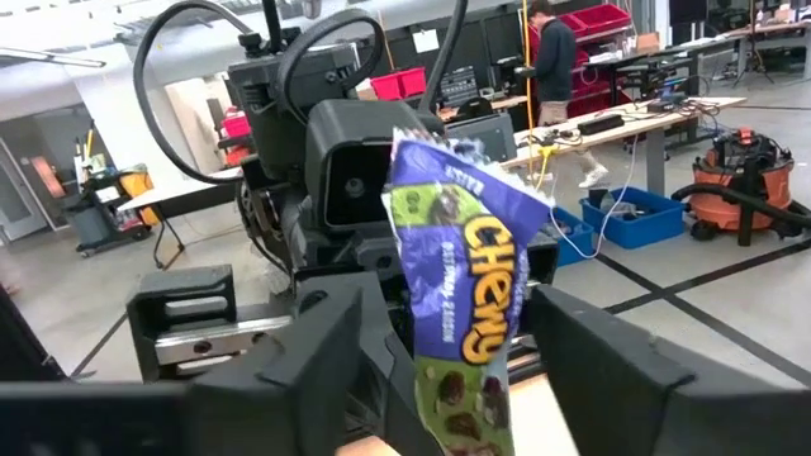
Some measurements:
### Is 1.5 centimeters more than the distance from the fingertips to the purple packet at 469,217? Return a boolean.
False

